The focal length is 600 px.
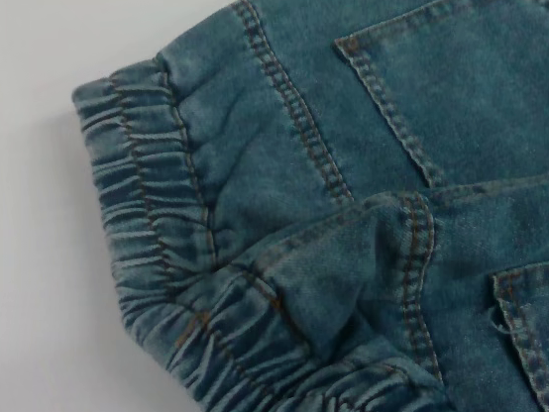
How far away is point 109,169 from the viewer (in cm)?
28.9

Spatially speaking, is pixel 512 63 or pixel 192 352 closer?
pixel 192 352

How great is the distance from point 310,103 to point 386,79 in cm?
4.4

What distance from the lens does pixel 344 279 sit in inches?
10.59

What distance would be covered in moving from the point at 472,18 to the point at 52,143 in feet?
0.77

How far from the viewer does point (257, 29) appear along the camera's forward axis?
32.6 cm

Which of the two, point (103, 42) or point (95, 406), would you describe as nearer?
point (95, 406)

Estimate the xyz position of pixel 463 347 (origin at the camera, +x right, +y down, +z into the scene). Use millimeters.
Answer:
(85, 64, 272)

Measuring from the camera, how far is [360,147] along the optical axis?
30.6cm

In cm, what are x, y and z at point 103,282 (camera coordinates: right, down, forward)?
(-7.8, 3.5, 27.8)

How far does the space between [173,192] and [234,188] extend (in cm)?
2.9

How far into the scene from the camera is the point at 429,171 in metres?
0.30

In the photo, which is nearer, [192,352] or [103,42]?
[192,352]

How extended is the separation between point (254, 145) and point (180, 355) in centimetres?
10.9

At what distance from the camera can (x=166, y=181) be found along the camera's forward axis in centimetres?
29.0

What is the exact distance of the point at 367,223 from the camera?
283 millimetres

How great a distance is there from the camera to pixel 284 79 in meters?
0.32

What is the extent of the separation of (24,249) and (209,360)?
0.339ft

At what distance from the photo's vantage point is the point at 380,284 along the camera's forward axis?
27.5cm

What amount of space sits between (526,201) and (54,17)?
26.6cm

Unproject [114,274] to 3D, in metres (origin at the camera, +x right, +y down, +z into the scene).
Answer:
(-0.072, 0.031, 0.274)
